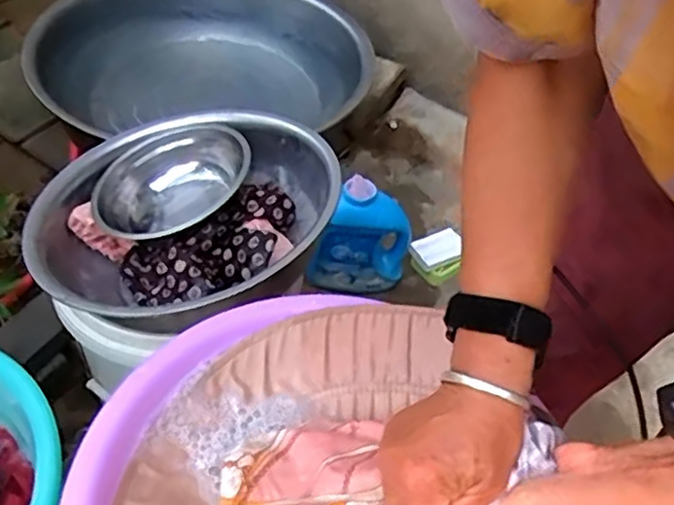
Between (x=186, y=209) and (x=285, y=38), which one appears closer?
(x=186, y=209)

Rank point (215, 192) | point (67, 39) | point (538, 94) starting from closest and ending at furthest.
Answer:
point (538, 94), point (215, 192), point (67, 39)

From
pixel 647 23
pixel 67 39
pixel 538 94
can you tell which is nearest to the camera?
pixel 647 23

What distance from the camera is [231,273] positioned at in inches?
30.06

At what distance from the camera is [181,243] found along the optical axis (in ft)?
2.501

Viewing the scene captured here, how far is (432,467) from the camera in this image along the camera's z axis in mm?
363

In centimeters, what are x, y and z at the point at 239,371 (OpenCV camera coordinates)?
(-7.7, 9.3, 51.8)

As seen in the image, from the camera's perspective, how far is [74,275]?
80.9 cm

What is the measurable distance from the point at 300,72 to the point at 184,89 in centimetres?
27.6

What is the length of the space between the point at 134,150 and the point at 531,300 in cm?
65.2

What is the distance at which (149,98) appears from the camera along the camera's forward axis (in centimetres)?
147.4

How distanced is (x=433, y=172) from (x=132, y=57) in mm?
725

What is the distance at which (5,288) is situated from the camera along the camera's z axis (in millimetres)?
1085

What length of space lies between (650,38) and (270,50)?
1337 millimetres

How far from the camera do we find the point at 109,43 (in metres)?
1.484

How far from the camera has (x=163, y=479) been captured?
0.455 m

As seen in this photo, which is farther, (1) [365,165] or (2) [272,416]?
(1) [365,165]

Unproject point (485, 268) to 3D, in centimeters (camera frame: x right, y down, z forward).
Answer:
(8.8, 0.9, 39.0)

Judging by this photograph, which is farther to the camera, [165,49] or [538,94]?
[165,49]

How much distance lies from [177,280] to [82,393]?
451mm

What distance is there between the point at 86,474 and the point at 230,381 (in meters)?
0.126

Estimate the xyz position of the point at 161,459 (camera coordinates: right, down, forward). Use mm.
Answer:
(-124, 147, 467)

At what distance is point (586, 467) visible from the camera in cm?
36.3
